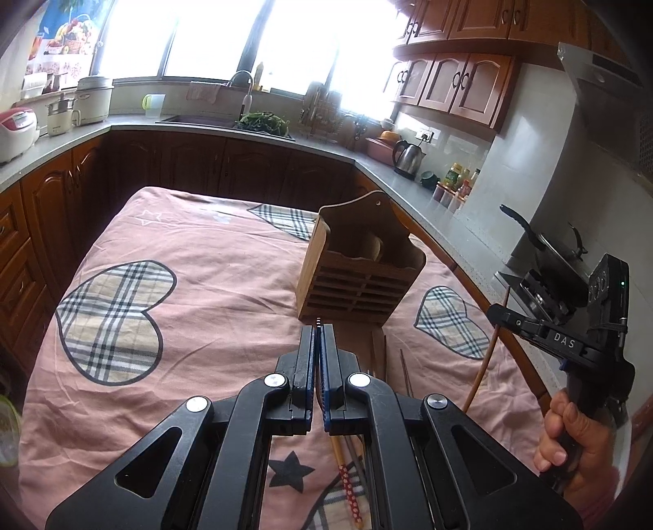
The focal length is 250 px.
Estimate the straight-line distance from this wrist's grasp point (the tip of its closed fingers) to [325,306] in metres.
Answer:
0.211

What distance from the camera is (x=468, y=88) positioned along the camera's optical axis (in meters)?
0.817

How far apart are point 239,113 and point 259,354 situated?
66.33 inches

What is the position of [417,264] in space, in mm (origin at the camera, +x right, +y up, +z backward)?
(140, 4, -324)

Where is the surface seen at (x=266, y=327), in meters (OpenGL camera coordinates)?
(-0.062, -0.077, -0.315)

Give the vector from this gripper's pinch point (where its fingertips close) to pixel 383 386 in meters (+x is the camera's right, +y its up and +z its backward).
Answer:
(0.021, 0.000, 0.064)

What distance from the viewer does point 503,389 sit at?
31.4 centimetres

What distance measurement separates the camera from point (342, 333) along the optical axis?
34.5 centimetres

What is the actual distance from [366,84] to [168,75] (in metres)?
1.593

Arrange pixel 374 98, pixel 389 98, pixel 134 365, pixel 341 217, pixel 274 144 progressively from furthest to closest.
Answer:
pixel 374 98 > pixel 389 98 > pixel 274 144 > pixel 341 217 > pixel 134 365

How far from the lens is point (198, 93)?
128.7 centimetres

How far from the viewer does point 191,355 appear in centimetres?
24.2

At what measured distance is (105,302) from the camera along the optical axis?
24.4cm

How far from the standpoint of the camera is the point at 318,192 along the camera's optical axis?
4.595ft

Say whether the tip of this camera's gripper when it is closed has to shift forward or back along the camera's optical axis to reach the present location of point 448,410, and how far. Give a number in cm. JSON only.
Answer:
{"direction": "back", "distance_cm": 7.6}

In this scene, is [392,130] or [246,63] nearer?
[246,63]

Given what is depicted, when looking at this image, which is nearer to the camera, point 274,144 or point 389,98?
point 274,144

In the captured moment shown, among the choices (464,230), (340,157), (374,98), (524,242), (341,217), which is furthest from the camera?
(374,98)

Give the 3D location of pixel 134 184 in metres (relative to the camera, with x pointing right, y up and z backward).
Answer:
(-1.007, 0.467, -1.089)

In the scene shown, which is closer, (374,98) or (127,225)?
(127,225)

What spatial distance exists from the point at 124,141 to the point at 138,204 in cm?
97.2

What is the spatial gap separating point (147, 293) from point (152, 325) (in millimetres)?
59

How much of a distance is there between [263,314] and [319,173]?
1161mm

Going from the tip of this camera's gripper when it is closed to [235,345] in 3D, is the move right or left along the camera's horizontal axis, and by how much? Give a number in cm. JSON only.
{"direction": "left", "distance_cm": 9.1}

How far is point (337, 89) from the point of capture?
1.415m

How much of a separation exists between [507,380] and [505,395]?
2.24 inches

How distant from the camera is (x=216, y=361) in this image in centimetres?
24.9
